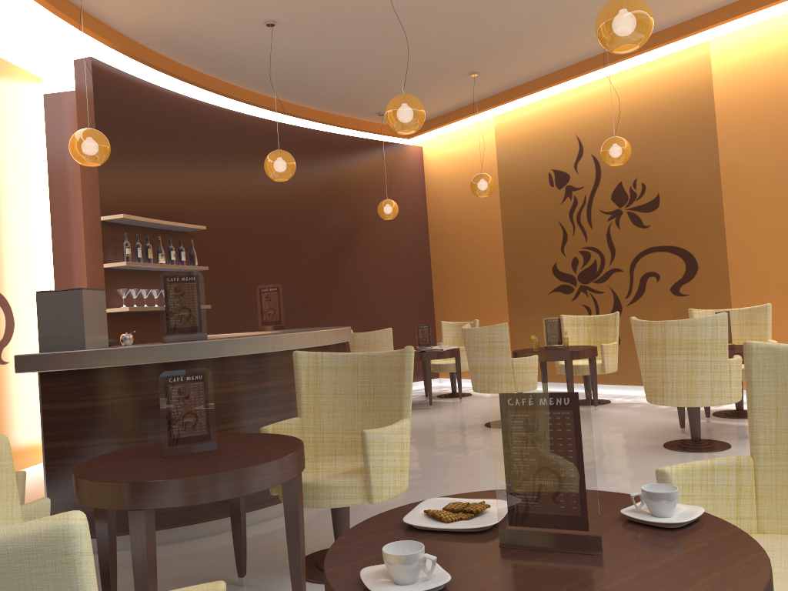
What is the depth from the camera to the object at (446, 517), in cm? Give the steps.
Edges: (429, 514), (460, 517)
Physical span parallel to the image plane: about 7.2 cm
Span in pixels = sqrt((460 - 429)^2 + (517 - 514)^2) = 31 px
Focal length: about 680 px
Depth = focal length * physical span / span in pixels = 680 * 7.2 / 31 = 157.9 cm
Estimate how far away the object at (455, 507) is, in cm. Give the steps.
Edges: (443, 508), (467, 506)
Physical span parallel to the image plane: about 6.0 cm
Span in pixels = sqrt((467 - 443)^2 + (508 - 506)^2) = 24 px
Depth = focal length * physical span / span in pixels = 680 * 6.0 / 24 = 170.0 cm
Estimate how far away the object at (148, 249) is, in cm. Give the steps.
Edges: (147, 236), (148, 263)
Physical span parallel to the image plane: about 27.0 cm
Span in pixels = sqrt((148 - 147)^2 + (263 - 236)^2) = 27 px
Depth = focal length * physical span / span in pixels = 680 * 27.0 / 27 = 680.0 cm
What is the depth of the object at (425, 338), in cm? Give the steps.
Edges: (421, 324), (423, 348)
Physical span parallel to the image plane: about 30.7 cm
Span in pixels = sqrt((423 - 421)^2 + (348 - 324)^2) = 24 px
Depth = focal length * physical span / span in pixels = 680 * 30.7 / 24 = 869.8 cm
